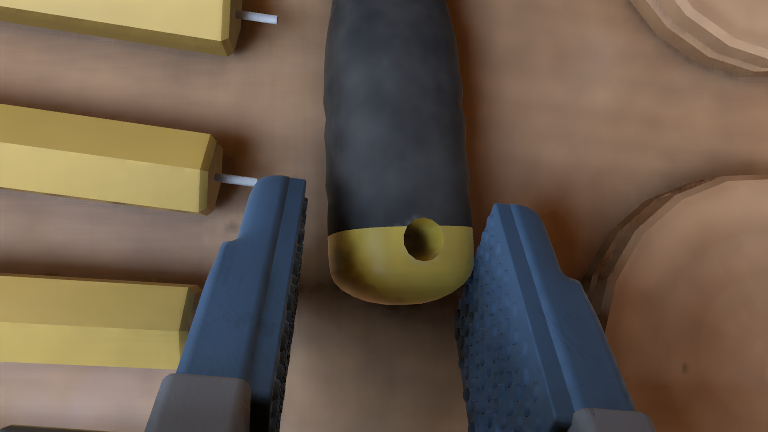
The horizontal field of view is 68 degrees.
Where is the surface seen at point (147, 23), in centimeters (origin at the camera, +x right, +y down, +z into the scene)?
(-5.4, -4.4, 13.1)

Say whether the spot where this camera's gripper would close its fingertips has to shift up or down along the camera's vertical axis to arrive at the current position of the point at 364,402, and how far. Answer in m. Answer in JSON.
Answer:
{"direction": "down", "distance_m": 0.038}

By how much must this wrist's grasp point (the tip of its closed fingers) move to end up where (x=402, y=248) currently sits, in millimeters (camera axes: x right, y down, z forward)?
(3, -3, -14)

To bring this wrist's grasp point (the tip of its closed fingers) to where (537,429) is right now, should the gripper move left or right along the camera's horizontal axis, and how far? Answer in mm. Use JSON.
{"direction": "right", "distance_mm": 22}

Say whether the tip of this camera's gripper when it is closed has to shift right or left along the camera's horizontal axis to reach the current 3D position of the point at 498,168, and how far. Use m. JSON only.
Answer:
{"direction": "right", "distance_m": 0.030}

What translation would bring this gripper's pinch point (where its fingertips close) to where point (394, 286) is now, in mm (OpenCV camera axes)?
(1, 5, -14)

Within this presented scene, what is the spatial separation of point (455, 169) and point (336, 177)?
2.6 centimetres

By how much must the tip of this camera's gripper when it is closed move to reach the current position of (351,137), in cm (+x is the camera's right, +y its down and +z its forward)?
(-0.8, -2.6, -1.0)

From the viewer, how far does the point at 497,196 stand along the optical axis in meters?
0.15

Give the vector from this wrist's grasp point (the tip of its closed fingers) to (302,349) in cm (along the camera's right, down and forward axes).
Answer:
(-2.1, 2.5, 1.4)

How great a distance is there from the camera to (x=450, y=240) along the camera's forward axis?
4.75 inches

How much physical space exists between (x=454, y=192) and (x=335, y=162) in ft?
0.09

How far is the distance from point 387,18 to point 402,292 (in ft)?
0.19

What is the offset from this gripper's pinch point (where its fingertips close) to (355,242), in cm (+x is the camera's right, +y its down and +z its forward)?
(-0.7, -0.4, -1.3)

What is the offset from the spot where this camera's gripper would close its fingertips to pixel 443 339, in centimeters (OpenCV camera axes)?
(1.5, 2.3, 1.8)

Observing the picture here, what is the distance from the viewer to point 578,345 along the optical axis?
9.1cm

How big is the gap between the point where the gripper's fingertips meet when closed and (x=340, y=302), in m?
0.02

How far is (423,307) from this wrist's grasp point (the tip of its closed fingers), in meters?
0.03

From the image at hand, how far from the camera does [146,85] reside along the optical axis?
0.474ft

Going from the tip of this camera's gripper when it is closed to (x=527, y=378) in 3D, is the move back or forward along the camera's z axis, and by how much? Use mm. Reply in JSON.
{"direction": "back", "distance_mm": 39}
